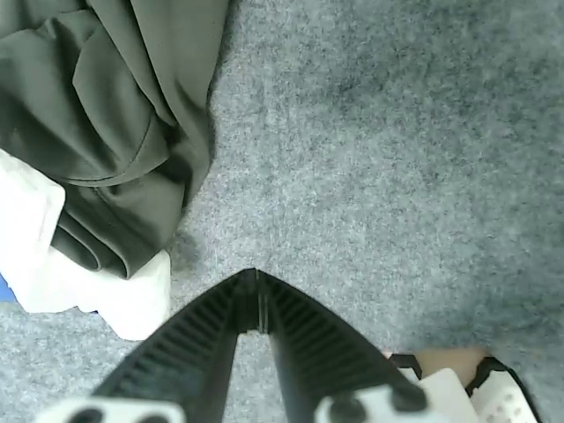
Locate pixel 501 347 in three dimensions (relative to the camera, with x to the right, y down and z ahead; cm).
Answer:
(12.8, 7.8, 23.1)

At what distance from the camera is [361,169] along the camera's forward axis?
0.212 metres

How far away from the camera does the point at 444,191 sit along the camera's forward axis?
0.213 m

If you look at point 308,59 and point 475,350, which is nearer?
point 308,59

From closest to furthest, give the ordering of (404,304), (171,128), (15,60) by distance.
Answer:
(15,60) < (171,128) < (404,304)

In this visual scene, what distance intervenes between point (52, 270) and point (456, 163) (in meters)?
0.209

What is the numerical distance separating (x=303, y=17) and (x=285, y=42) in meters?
0.014

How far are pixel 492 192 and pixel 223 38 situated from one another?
16.0cm

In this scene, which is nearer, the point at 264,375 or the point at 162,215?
the point at 162,215

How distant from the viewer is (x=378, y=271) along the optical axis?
22.6cm

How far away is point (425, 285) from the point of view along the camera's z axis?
22.6cm

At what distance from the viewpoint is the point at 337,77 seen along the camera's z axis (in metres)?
0.200

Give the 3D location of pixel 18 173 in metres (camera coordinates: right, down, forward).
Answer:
(-0.107, -0.016, 0.163)

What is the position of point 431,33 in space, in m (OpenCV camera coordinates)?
(0.072, -0.085, 0.191)

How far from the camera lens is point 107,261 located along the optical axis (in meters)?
0.190

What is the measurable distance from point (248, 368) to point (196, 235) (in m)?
0.093

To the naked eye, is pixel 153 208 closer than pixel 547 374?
Yes

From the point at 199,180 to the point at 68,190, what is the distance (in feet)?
0.207

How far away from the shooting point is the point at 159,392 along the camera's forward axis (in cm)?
8.2

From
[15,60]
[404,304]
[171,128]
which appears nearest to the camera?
[15,60]

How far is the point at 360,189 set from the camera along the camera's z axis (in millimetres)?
215

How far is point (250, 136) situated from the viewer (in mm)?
211

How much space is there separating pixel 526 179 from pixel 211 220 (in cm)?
17.0
